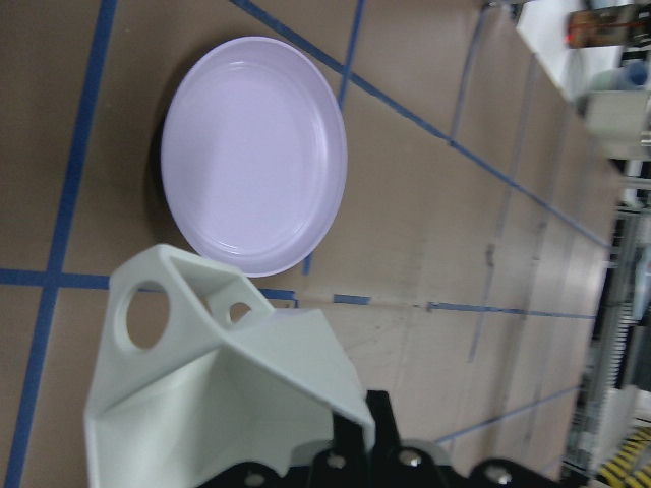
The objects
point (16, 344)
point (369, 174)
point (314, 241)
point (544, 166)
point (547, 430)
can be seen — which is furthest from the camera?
point (547, 430)

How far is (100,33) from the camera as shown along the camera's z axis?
0.304 meters

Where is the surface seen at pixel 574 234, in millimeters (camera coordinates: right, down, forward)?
(634, -23, 1220)

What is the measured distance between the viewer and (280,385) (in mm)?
179

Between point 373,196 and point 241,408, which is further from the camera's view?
point 373,196

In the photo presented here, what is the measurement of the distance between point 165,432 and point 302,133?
12.87 inches

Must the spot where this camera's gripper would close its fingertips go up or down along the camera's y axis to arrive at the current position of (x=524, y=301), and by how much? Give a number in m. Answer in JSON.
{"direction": "down", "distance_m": 0.068}

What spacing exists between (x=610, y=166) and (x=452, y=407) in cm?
96.6

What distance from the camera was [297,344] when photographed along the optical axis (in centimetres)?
15.6

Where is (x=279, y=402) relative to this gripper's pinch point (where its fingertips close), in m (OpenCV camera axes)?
(-0.031, 0.003, 0.022)

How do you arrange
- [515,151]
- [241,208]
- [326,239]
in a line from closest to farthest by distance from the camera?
[241,208]
[326,239]
[515,151]

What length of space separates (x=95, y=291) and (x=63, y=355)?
4.8 cm

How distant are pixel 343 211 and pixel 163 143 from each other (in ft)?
0.763

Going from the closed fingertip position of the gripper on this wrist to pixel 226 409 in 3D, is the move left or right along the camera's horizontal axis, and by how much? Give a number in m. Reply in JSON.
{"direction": "left", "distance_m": 0.052}

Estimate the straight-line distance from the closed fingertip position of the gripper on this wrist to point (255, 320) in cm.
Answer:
4.9

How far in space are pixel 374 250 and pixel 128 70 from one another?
34.3cm

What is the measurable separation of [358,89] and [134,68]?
245 millimetres

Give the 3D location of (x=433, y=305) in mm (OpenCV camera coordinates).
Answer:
(158, 95, 715)

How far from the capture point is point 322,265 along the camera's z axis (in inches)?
20.11

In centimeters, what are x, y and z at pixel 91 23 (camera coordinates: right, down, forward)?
(-15.3, -14.1, 30.0)

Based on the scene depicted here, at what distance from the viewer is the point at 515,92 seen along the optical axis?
790mm

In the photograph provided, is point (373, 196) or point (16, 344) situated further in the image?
point (373, 196)

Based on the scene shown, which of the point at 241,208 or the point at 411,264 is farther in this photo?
the point at 411,264

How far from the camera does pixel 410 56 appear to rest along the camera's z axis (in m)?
0.558

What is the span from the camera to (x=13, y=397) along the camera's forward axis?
30.6 centimetres

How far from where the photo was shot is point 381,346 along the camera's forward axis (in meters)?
0.629

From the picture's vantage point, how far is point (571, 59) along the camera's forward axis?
111.4cm
